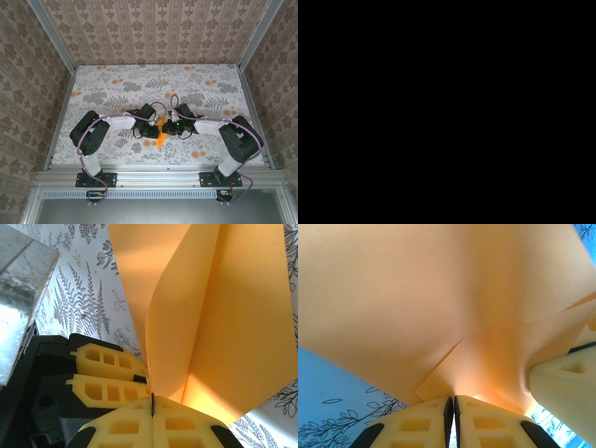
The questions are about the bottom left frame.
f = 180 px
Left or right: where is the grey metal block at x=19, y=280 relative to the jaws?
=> Left
